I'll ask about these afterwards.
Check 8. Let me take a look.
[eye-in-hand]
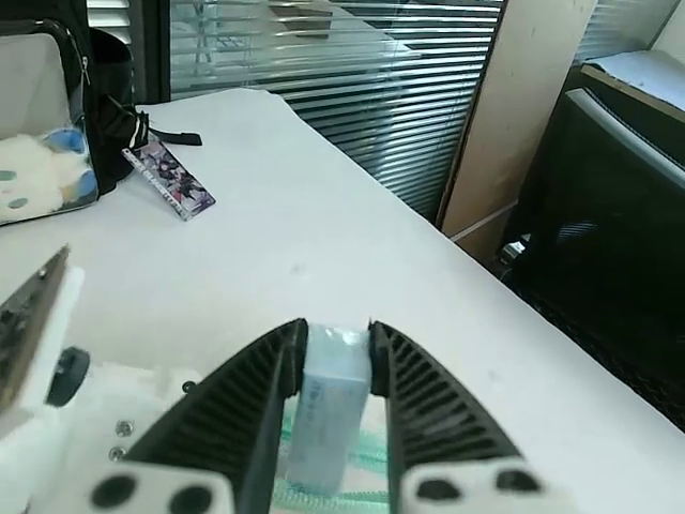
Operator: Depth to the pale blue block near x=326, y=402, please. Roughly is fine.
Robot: 13 cm.
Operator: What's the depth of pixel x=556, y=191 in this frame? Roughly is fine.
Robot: 64 cm.
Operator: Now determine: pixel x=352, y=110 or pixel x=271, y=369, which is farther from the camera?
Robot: Pixel x=352, y=110.
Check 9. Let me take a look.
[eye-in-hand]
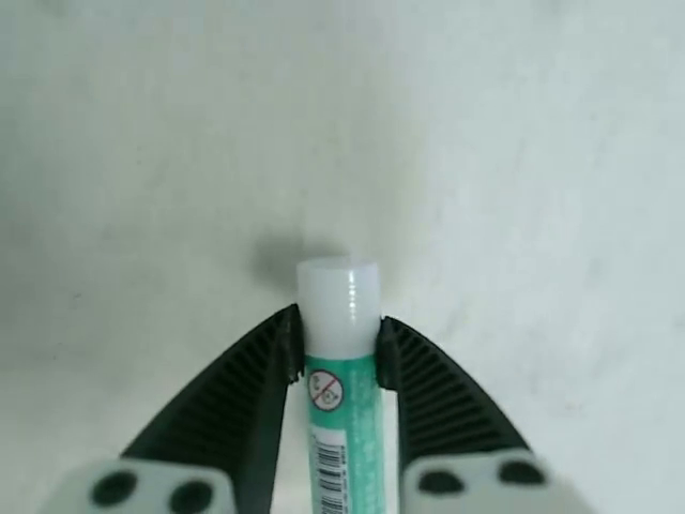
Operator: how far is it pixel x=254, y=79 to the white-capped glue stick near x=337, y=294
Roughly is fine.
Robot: 6 cm.
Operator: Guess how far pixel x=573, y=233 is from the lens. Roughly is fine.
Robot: 14 cm.
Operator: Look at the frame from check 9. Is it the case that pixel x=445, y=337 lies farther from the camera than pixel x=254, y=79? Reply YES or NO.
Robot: YES.
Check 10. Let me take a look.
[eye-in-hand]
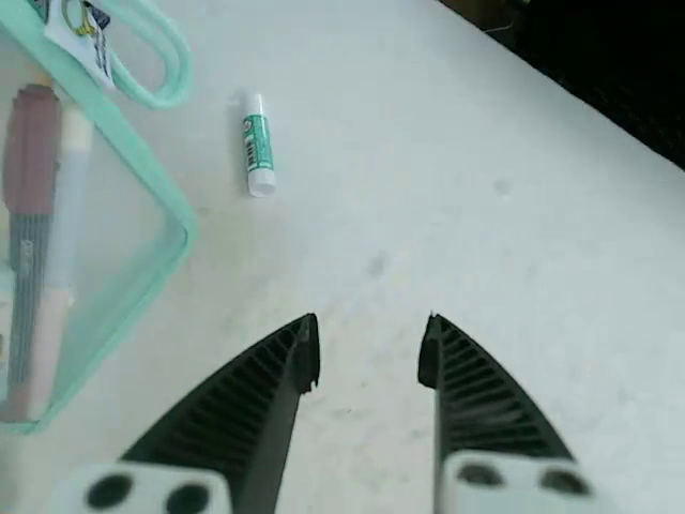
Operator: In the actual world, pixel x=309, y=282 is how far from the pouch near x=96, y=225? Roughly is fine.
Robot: 16 cm.
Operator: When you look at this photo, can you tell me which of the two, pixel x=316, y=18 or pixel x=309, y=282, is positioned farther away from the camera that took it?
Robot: Pixel x=316, y=18.
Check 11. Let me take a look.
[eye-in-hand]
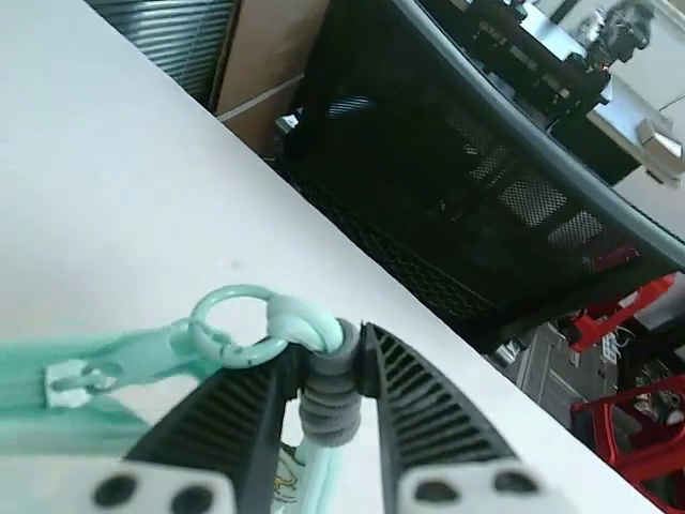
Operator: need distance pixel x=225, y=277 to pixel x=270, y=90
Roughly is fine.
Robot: 123 cm.
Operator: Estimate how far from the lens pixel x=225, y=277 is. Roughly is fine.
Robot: 39 cm.
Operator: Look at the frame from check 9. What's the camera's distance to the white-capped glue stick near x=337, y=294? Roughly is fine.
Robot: 12 cm.
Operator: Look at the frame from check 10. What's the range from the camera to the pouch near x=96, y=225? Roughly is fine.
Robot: 34 cm.
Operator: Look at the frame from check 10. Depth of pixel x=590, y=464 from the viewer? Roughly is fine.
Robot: 30 cm.
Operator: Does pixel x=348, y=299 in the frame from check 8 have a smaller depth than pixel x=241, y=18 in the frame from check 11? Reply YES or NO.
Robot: YES.
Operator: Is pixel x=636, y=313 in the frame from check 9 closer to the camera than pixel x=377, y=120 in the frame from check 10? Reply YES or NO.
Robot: YES.
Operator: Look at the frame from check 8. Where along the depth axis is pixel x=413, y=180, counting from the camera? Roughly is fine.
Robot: 131 cm.
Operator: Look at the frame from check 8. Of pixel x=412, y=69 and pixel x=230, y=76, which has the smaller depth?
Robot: Pixel x=230, y=76.
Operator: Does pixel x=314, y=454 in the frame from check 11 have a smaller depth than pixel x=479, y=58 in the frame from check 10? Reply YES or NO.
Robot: YES.
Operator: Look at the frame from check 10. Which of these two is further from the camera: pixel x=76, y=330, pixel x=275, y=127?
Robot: Pixel x=275, y=127.
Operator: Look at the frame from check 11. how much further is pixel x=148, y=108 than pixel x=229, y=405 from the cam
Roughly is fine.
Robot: 36 cm.
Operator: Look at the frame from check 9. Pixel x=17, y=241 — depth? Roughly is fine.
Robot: 13 cm.
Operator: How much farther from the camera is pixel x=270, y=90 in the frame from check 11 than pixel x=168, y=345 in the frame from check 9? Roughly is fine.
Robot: 134 cm.
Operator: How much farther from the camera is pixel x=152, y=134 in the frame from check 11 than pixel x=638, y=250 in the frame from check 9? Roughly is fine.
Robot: 30 cm.
